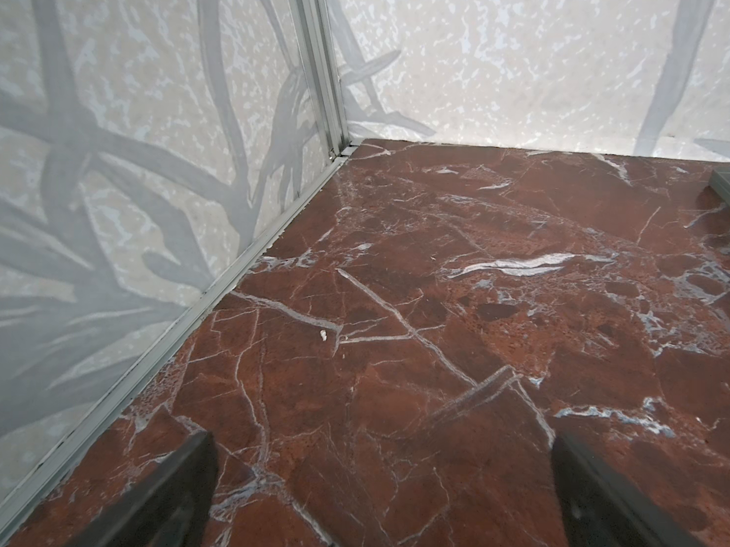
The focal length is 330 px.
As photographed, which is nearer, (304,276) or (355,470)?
(355,470)

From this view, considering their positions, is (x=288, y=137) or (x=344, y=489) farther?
(x=288, y=137)

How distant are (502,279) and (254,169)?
0.988 ft

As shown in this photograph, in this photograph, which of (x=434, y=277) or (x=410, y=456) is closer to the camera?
(x=410, y=456)

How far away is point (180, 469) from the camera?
0.083 meters

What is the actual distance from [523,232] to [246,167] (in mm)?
301

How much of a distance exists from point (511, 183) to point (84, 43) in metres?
0.360

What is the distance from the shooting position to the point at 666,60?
300 millimetres

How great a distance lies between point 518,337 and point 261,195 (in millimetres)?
330

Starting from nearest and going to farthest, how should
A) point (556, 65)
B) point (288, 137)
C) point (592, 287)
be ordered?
point (592, 287) → point (556, 65) → point (288, 137)

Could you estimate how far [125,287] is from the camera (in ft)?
0.969

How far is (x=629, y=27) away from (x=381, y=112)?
11.15 inches

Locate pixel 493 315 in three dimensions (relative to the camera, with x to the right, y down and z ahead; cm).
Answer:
(8.9, 2.7, 22.4)

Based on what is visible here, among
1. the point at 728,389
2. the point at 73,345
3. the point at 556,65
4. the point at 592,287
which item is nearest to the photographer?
the point at 728,389

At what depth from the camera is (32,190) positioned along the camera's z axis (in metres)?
0.234

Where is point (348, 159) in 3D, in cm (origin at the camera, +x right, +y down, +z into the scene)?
(-1.9, -13.5, 41.7)

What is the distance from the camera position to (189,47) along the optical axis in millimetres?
302

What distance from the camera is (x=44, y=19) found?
8.71 inches

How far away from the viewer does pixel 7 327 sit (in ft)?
0.775

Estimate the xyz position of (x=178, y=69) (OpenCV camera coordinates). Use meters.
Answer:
(-0.161, -0.167, 0.298)

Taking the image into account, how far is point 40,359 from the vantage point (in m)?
0.254

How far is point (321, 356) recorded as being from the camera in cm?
22.6

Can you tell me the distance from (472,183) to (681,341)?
211mm
